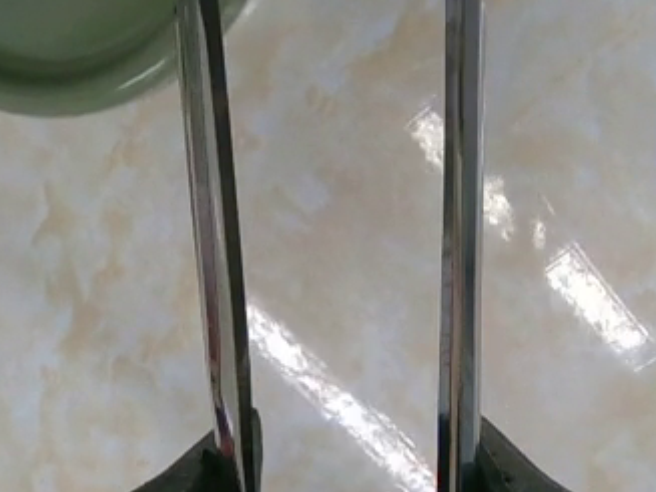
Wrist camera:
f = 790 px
Behind the point at (454, 17), at a greater camera distance, sits the point at (352, 354), by 5 centimeters.
Along the camera's viewing axis, the point at (494, 175) is 24 centimeters out.
Between the point at (346, 23) and the point at (344, 454), the one closer to the camera is the point at (346, 23).
Comparing the point at (418, 392) with the point at (602, 41), the nearer to the camera is the point at (602, 41).
The point at (344, 454) and the point at (346, 23) sit about 16 centimeters from each other.
